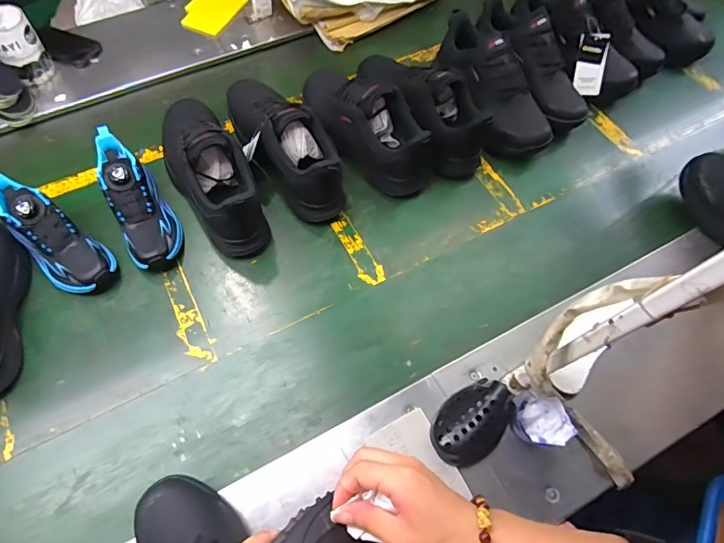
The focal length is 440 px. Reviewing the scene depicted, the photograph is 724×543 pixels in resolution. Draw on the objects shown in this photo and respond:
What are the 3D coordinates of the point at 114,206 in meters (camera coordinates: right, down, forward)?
(-0.397, -0.104, 0.680)

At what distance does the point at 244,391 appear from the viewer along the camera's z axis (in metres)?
0.65

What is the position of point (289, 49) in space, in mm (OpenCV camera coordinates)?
(-175, -531, 1052)

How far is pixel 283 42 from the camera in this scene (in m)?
1.03

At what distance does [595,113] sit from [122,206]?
0.95 metres

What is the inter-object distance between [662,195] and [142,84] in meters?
1.06

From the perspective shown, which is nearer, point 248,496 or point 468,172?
point 248,496

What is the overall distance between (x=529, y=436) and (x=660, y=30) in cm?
98.8

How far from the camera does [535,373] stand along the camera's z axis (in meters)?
0.53

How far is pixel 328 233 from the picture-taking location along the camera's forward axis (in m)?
0.79

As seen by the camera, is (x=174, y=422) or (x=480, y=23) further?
(x=480, y=23)

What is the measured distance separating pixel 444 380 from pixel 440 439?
0.300 feet

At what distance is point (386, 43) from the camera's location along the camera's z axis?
109.6 cm

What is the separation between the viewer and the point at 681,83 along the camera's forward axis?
1061 mm

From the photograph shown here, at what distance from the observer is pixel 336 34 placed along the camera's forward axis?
1.01 metres

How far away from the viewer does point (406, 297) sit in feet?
2.39

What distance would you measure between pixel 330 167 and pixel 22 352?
0.55 metres

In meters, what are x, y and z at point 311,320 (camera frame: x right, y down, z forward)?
(-0.084, 0.080, 0.715)

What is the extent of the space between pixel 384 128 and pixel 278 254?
0.987 ft

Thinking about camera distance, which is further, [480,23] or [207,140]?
[480,23]

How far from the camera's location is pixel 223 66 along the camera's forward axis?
96.7cm

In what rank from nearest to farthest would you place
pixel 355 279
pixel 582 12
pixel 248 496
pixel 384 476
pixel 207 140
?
pixel 384 476 → pixel 248 496 → pixel 207 140 → pixel 355 279 → pixel 582 12

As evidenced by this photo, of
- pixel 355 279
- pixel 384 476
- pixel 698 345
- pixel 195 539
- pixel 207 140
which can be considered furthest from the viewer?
pixel 698 345
